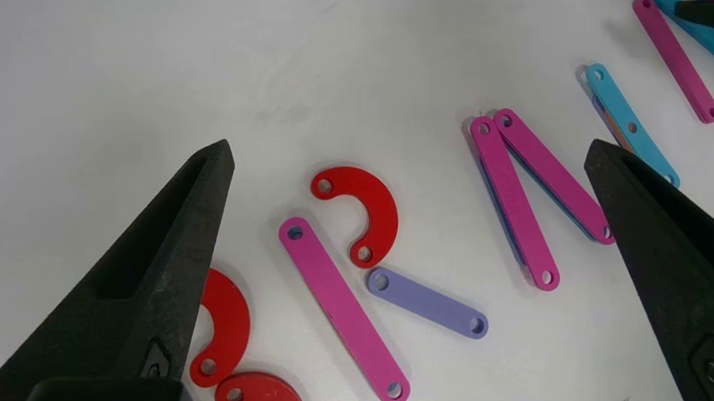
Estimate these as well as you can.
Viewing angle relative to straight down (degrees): 15 degrees
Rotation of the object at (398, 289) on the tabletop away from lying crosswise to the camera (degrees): 24 degrees
